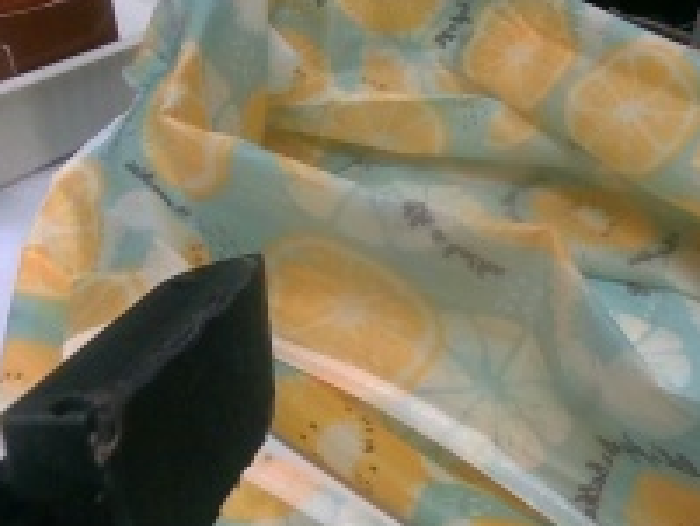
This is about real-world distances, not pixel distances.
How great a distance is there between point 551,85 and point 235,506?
0.18 meters

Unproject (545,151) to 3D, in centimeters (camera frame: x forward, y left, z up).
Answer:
(27.5, -7.3, 4.2)

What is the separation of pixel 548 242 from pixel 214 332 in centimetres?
8.5

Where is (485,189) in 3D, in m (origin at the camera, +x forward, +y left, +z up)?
(0.289, -0.053, 0.028)

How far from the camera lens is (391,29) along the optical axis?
30.7 cm

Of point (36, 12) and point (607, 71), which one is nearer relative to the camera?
point (607, 71)

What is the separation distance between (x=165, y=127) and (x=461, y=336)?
0.08 m

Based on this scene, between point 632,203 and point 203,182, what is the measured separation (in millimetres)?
154

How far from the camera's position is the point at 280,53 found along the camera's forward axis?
25.1cm

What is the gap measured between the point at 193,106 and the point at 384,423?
0.295ft

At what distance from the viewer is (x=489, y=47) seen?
29.1cm

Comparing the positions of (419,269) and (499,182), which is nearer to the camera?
(419,269)

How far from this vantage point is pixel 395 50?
311 mm

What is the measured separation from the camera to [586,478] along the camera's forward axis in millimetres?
168

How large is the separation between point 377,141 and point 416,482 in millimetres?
155

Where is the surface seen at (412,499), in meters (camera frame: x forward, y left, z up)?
(0.173, -0.015, -0.054)

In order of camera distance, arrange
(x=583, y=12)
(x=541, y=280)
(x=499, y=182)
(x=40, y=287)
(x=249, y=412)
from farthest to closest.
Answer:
(x=499, y=182) > (x=583, y=12) > (x=40, y=287) > (x=541, y=280) > (x=249, y=412)

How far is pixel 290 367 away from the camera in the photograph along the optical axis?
196mm

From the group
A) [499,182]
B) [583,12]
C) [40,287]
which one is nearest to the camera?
[40,287]

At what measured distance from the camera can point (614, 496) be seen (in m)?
0.16

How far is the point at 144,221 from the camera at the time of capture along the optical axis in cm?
22.6

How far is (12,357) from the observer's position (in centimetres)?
21.5
